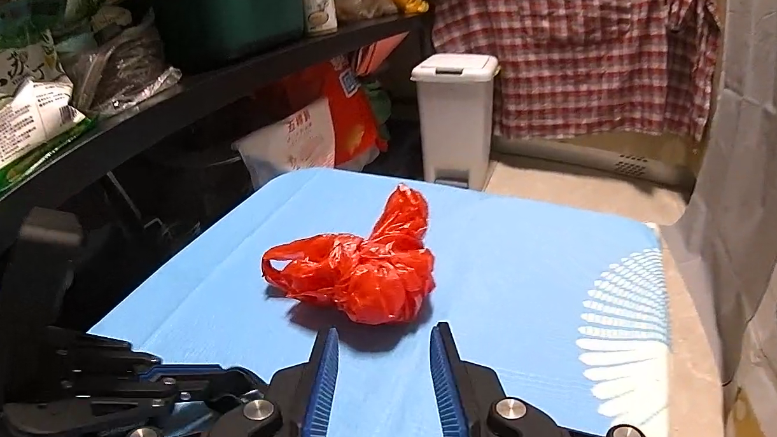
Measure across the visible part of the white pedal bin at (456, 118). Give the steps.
Actual size ≈ 18.1 cm
Edges: (419, 116), (492, 123)
Size in the image = √((492 − 419)² + (123 − 116)²) = 73 px
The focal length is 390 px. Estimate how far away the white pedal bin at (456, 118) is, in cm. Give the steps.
Depth = focal length × actual size / size in the image = 390 × 18.1 / 73 = 96.7 cm
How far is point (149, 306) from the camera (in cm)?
31.9
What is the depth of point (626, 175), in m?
1.039
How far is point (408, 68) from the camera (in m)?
1.072
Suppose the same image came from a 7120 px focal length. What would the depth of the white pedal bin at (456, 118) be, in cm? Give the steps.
Depth = focal length × actual size / size in the image = 7120 × 18.1 / 73 = 1765.4 cm
